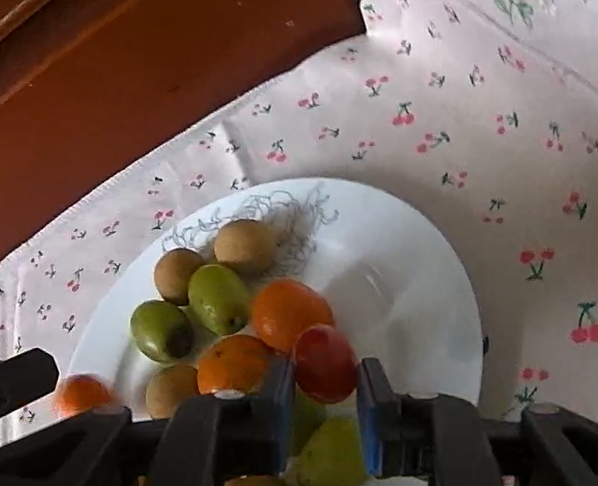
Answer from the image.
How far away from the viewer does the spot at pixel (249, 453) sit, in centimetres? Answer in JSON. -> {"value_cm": 9.4}
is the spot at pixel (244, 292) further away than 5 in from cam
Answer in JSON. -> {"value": true}
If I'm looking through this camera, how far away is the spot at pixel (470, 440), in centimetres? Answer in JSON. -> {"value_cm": 7.8}
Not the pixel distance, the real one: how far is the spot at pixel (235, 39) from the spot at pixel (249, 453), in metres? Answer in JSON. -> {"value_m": 0.299}
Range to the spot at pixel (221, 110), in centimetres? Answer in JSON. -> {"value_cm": 36.6}
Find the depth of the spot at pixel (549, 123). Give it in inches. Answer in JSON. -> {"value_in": 8.9}
